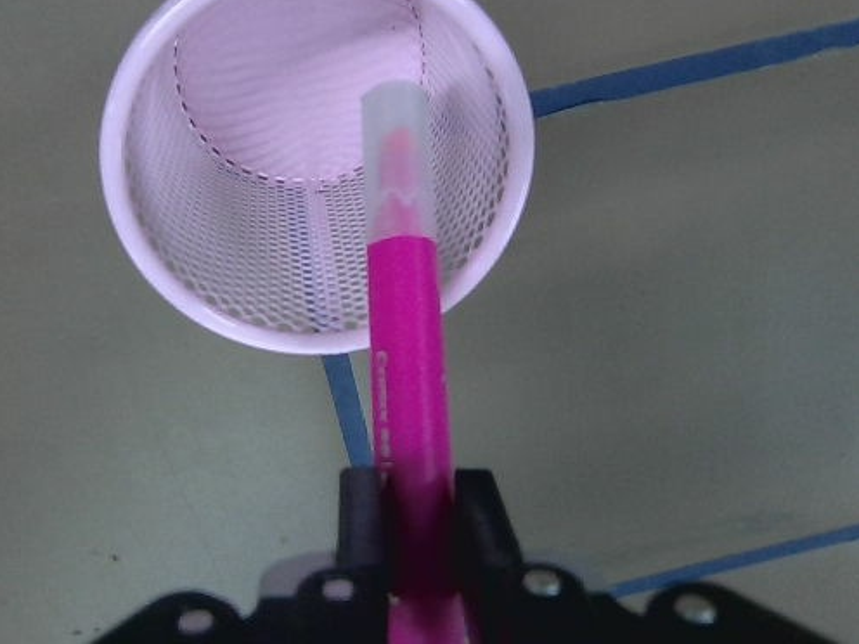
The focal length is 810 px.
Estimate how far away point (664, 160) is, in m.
0.285
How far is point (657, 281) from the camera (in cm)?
30.6
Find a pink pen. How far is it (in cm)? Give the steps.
Location: (406, 305)
Edge pixels: (372, 366), (443, 361)
Span in the image = sqrt((443 - 372)**2 + (366 - 361)**2) = 71 px
Physical span ~ 1.4 cm
Distance from the camera = focal length * physical span / span in the image = 810 * 1.4 / 71 = 16.0 cm
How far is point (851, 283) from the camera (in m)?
0.317
